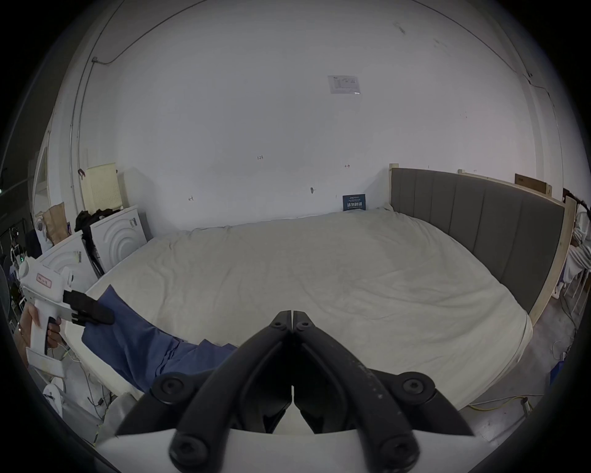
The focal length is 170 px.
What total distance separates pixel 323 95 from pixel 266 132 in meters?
0.49

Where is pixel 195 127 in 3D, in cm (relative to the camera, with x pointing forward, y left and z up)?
(104.0, 78.1, 85.6)

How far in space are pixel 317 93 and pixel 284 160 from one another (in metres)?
0.56

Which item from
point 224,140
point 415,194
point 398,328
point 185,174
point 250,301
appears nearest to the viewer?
point 398,328

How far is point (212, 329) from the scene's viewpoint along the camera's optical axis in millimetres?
374

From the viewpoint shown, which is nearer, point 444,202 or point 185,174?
point 444,202

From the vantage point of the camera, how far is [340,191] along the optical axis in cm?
122.3

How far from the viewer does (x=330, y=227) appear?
0.95 meters

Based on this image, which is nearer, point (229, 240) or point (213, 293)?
point (213, 293)

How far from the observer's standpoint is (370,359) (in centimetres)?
26.9

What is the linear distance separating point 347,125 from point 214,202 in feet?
3.78

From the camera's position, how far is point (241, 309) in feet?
1.46

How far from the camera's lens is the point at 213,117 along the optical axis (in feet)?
3.35

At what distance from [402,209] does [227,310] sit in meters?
1.08

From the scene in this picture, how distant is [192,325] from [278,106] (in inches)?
51.96

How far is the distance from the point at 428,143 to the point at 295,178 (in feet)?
3.80

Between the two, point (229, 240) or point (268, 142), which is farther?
point (268, 142)

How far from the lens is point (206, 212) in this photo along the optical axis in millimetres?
1299

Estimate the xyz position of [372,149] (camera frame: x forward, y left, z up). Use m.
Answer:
(1.098, -0.563, 0.637)

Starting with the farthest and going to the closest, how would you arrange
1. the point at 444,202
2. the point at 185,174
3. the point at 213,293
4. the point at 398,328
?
the point at 185,174 > the point at 444,202 > the point at 213,293 > the point at 398,328

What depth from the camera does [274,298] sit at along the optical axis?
0.48 m

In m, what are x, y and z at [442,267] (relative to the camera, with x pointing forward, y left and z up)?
(0.437, -0.484, -0.101)

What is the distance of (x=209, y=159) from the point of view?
114.6cm
